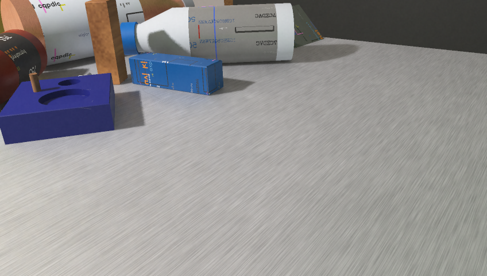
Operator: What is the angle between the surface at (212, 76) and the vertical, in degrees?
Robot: 0°
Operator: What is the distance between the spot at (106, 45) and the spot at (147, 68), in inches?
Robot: 1.5 in
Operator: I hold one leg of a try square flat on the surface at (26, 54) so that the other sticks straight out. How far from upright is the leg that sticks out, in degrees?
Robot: 68°
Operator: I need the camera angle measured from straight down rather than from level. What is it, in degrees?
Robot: 65°
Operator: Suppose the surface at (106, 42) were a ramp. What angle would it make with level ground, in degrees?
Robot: 90°
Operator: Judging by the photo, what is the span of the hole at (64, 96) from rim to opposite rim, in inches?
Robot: 1.2 in
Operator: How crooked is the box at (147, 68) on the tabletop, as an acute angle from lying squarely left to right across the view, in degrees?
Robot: 28°
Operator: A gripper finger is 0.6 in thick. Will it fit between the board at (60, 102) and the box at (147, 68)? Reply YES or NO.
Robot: YES
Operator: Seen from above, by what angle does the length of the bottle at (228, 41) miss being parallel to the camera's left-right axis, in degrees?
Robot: 2°
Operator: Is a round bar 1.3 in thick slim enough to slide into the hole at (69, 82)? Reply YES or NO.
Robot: NO
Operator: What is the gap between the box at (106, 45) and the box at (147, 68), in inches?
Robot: 0.4 in
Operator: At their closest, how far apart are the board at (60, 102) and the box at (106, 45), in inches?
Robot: 1.0 in
